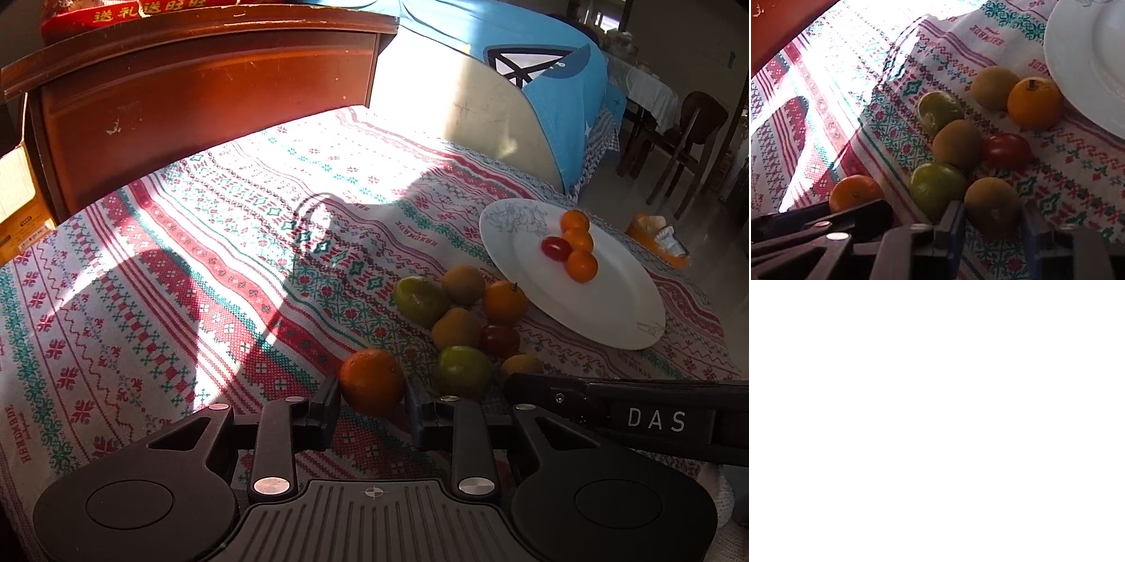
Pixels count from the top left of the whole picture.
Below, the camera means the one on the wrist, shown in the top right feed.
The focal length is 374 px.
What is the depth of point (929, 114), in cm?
22.1
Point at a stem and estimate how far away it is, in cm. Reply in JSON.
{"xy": [1032, 84], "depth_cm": 19.6}
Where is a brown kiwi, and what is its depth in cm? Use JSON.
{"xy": [994, 205], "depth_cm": 13.9}
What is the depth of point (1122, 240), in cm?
14.8
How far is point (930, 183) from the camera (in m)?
0.18
